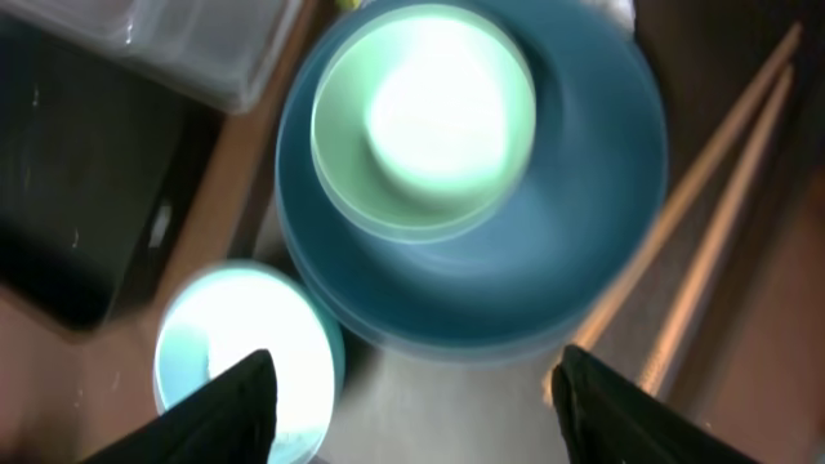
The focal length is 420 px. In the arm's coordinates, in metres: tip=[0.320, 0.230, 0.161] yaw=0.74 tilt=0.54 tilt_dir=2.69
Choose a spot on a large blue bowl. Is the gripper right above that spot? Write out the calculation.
Large blue bowl: at (482, 294)
Spot straight below the gripper: (468, 307)
Gap right in the picture ≈ 0.008 m
Gap up in the picture ≈ 0.007 m
Picture right, in the arm's axes = (cos(yaw), sin(yaw)) = (cos(0.74), sin(0.74)) = (0.738, 0.674)
Picture up, in the arm's axes = (-sin(yaw), cos(yaw)) = (-0.674, 0.738)
Move = gap right × picture right + gap up × picture up = 0.008 × (0.738, 0.674) + 0.007 × (-0.674, 0.738) = (0.001, 0.011) m
Target = tip + move = (0.320, 0.230) + (0.001, 0.011) = (0.321, 0.241) m
Length of the move = √(0.001² + 0.011²) = 0.011 m
Lined up (within 0.02 m)? 0.011 < 0.02, so yes
